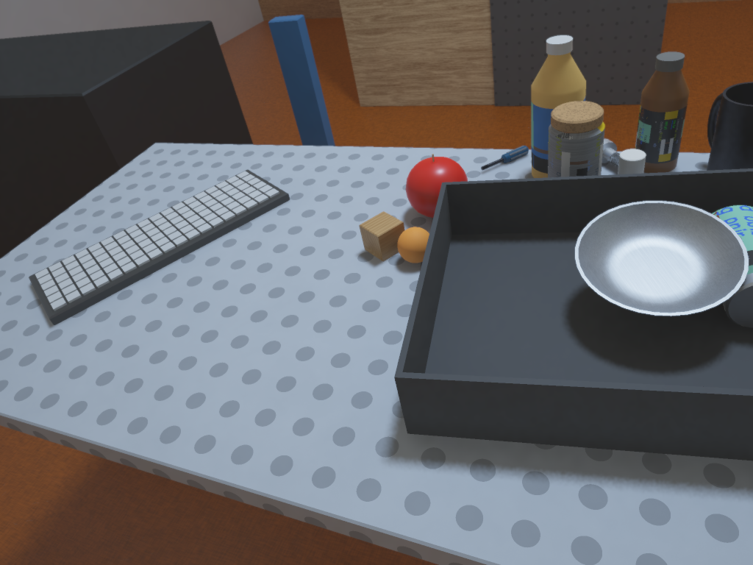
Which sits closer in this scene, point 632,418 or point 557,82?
point 632,418

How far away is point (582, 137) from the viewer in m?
0.635

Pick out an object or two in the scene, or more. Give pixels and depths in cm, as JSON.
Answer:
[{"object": "mug", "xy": [732, 129], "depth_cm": 62.9}, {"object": "bottle", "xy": [662, 114], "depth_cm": 69.1}]

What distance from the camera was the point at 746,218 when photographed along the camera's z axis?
54.1 cm

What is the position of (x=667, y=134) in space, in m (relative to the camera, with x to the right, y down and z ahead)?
(0.361, -0.183, 0.706)

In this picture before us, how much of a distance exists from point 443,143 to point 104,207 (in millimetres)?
1823

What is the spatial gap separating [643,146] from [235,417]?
596 mm

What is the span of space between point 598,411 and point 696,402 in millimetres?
66

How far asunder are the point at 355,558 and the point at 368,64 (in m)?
2.369

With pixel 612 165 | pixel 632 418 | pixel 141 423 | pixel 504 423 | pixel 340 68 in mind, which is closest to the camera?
pixel 632 418

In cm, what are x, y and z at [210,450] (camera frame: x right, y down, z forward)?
(-15.3, 15.5, 52.3)

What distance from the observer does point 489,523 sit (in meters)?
0.425

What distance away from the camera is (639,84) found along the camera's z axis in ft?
7.999

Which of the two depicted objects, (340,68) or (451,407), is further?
(340,68)

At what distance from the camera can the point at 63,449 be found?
1.546 meters

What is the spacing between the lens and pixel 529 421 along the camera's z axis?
45.2 cm

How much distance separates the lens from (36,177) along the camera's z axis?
1.358 m

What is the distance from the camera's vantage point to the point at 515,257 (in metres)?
0.656
